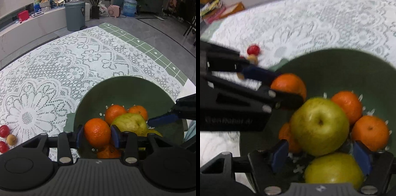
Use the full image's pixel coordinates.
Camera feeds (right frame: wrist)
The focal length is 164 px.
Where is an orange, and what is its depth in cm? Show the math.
Pixel: (291, 86)
Edge pixels: (275, 79), (306, 89)
Size in the image = √((306 - 275)² + (89 - 79)²) = 33 px
Real size ≈ 3.9 cm
Distance from the camera = focal length × real size / size in the image = 164 × 3.9 / 33 = 19.4 cm
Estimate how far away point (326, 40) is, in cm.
33.0
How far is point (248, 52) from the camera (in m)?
0.356
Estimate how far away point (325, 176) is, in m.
0.154
